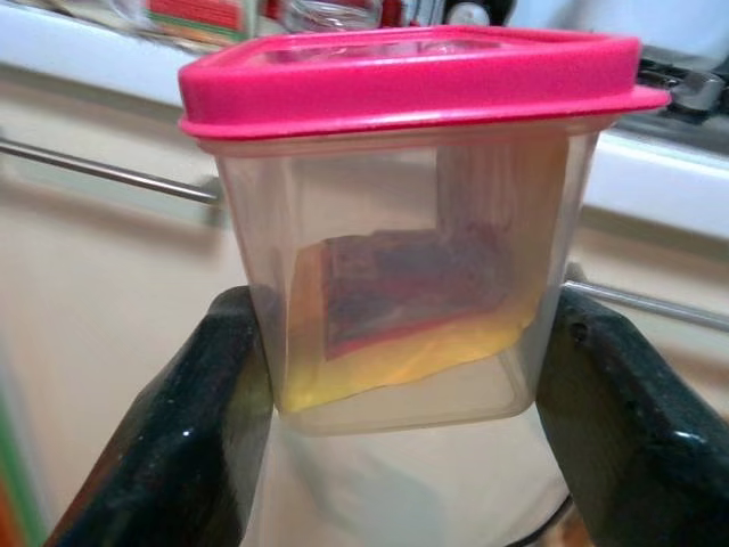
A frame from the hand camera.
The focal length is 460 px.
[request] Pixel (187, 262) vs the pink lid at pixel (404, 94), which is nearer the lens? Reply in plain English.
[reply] The nearer one is the pink lid at pixel (404, 94).
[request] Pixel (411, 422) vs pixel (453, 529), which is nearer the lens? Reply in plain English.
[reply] The nearer one is pixel (411, 422).
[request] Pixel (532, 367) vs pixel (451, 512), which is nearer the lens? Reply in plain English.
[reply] The nearer one is pixel (532, 367).
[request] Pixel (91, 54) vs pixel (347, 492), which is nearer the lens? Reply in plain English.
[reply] The nearer one is pixel (91, 54).
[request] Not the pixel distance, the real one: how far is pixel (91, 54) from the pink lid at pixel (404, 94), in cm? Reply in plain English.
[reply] Best guess: 25 cm.
